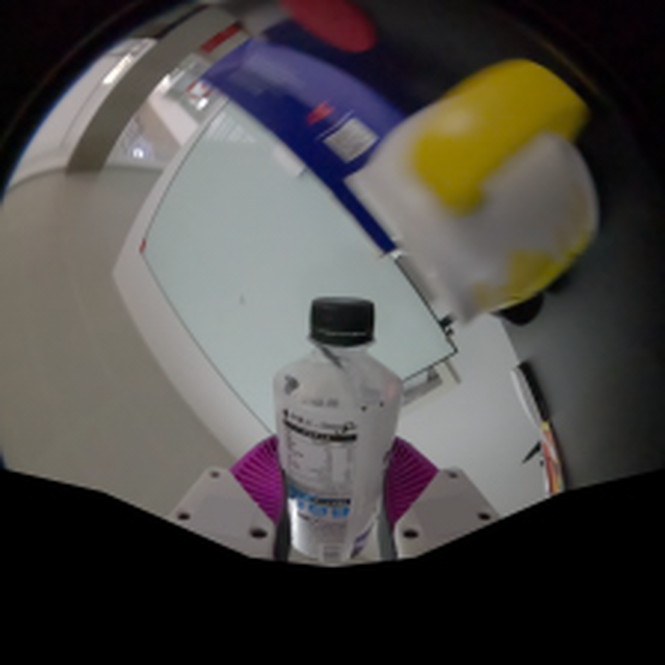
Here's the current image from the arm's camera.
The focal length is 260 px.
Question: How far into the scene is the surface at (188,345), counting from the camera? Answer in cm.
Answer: 155.9 cm

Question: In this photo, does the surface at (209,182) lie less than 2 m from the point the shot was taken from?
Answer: yep

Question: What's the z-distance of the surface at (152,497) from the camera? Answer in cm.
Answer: 110.8 cm

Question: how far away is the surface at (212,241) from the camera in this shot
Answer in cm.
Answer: 86.3 cm

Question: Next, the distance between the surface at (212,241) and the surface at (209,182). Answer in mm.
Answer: 240 mm

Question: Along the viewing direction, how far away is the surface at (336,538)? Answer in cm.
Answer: 11.4 cm

